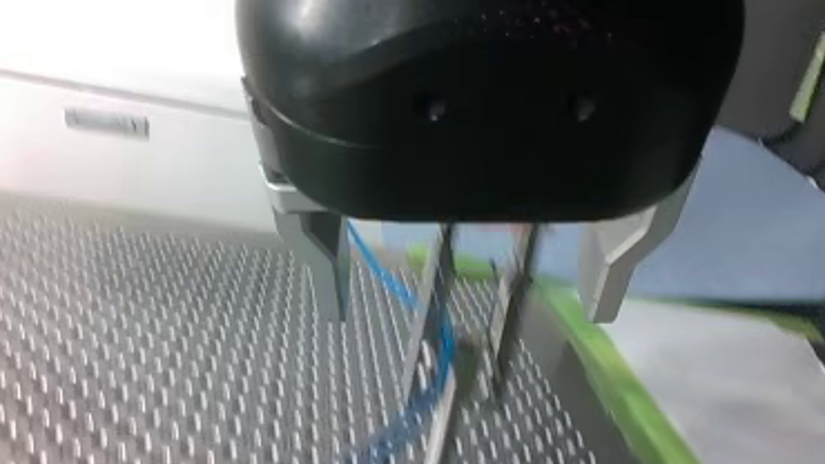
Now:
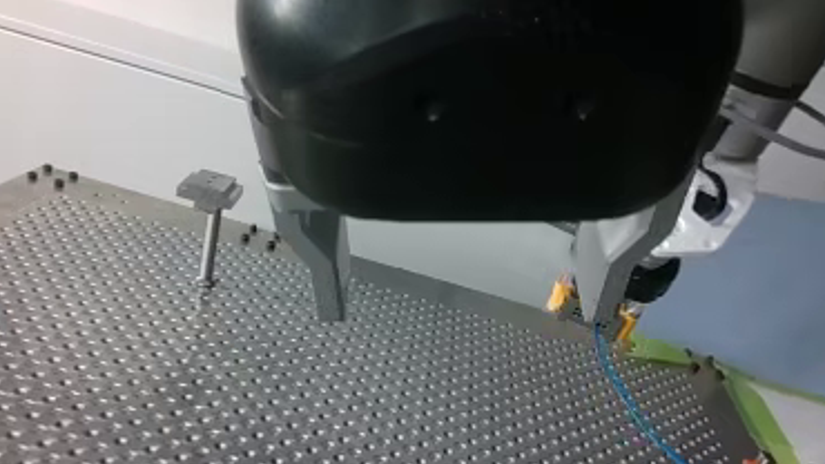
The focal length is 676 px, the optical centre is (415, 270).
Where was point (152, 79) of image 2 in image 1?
out of view
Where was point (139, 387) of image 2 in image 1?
out of view
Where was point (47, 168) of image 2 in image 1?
out of view
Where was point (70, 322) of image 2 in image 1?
out of view
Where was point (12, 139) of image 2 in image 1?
out of view
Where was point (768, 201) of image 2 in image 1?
hidden
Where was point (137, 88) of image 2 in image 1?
out of view
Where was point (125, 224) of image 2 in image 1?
out of view
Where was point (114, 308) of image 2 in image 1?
out of view
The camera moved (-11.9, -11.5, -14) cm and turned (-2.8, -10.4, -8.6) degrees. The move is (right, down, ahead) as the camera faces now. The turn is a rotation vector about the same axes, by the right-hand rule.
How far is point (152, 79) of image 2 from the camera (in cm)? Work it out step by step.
Same point in image 1: out of view, so can't triangulate
Estimated depth ≈ 120.6 cm
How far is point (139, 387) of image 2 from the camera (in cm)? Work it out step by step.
Same point in image 1: out of view, so can't triangulate
Estimated depth ≈ 49.9 cm
